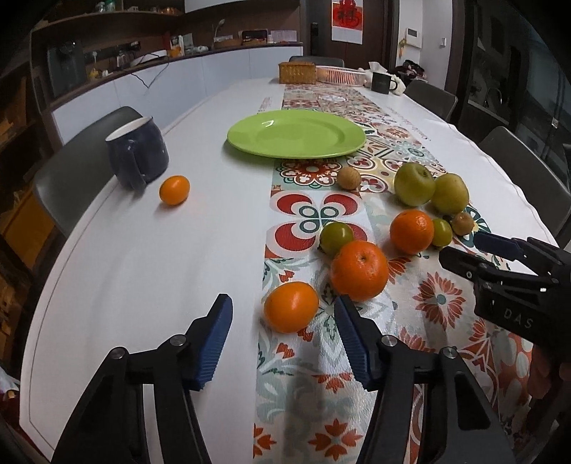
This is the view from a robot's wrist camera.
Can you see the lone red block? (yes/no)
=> No.
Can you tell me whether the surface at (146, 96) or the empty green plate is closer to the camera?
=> The empty green plate.
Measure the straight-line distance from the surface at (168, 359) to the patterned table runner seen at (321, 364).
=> About 0.096 m.
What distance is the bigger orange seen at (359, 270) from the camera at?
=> About 0.130 m.
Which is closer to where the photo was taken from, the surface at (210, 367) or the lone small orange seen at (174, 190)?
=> The surface at (210, 367).
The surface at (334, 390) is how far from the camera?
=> About 0.111 m.
